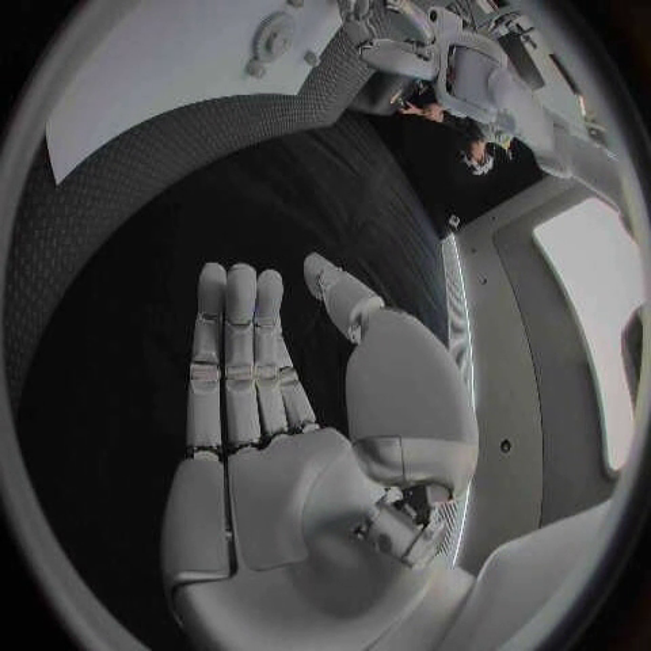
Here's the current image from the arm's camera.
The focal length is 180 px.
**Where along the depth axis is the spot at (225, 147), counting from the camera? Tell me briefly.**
8.8 inches.

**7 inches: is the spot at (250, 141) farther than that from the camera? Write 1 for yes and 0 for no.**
1

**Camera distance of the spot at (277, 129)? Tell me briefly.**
I'd estimate 12.1 inches.

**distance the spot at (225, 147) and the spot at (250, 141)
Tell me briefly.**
Estimated: 2.6 inches.

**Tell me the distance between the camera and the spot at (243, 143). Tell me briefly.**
10.0 inches, roughly.

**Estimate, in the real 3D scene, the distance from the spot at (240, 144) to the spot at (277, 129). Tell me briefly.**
Around 4.3 inches, point to point.

